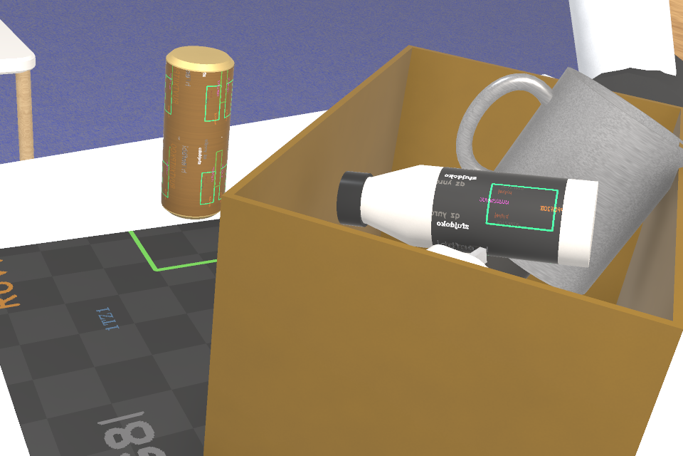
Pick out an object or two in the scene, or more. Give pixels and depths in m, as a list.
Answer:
- bottle [476,211]: 0.439 m
- mug [584,152]: 0.480 m

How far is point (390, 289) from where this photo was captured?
0.37 m

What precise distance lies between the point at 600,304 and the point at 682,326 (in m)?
0.03

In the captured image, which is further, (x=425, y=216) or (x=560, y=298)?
(x=425, y=216)

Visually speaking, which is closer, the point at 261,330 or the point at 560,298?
the point at 560,298

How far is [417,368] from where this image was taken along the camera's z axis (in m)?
0.39

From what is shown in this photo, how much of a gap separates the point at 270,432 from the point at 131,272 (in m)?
0.24

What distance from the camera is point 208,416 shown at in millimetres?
444

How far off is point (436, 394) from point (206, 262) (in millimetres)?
311

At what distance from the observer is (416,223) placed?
0.45 meters

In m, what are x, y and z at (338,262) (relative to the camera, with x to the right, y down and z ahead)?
(-0.001, 0.015, 0.378)

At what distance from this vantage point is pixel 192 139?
680 mm

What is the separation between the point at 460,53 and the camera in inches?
148.91

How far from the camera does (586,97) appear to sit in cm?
48.1

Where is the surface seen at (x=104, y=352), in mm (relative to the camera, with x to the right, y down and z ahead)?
(-150, 79, 548)

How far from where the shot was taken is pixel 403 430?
0.40 meters

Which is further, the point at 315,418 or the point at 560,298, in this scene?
the point at 315,418

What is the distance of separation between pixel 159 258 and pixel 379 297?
1.044 feet
